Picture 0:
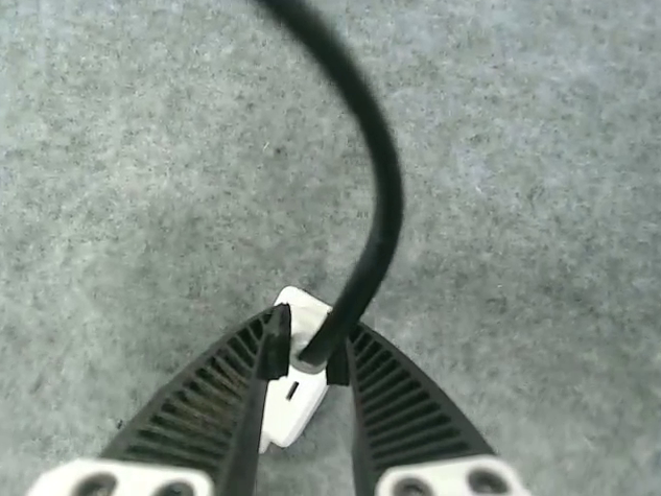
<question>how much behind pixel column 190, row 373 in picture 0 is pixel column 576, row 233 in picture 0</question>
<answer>~6.9 centimeters</answer>
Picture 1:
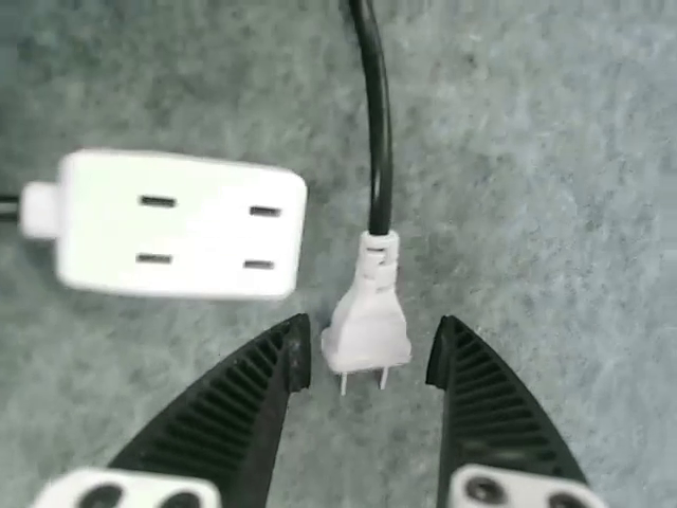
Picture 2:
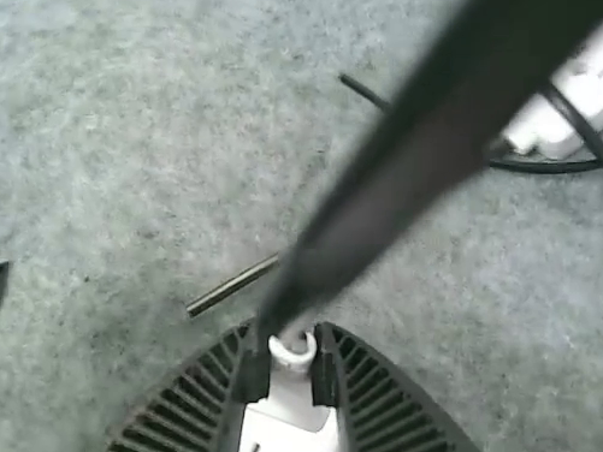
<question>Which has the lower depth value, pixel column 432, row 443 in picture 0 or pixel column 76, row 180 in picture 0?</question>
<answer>Pixel column 432, row 443 in picture 0</answer>
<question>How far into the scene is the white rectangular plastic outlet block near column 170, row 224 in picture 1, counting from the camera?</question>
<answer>~9.8 centimeters</answer>
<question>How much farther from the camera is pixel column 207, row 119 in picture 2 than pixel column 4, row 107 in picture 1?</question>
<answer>13.1 centimeters</answer>
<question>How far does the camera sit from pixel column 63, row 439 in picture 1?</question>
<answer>~12.2 centimeters</answer>
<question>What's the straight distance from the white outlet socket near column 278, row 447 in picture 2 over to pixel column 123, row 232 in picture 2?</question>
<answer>~10.7 centimeters</answer>
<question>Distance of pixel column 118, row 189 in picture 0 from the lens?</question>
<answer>~20.7 centimeters</answer>
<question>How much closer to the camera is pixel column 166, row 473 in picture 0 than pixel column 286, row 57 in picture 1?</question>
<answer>4.1 centimeters</answer>
